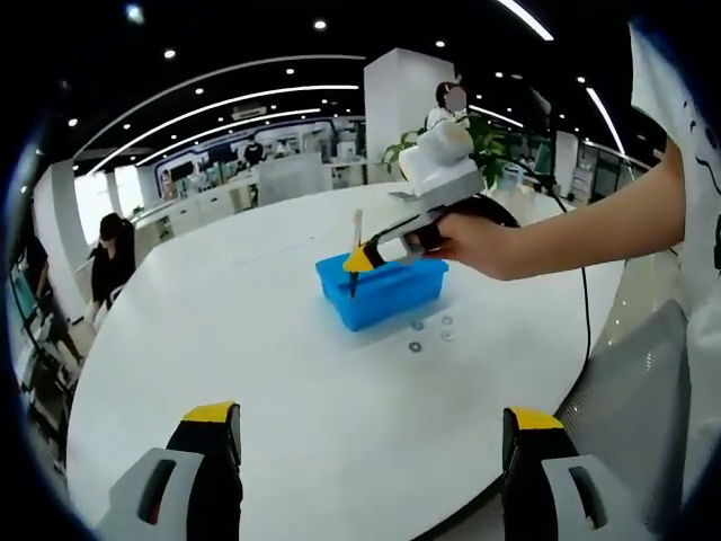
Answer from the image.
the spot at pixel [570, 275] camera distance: 40.7cm
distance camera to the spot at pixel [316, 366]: 26.5cm
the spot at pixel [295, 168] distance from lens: 141.1cm
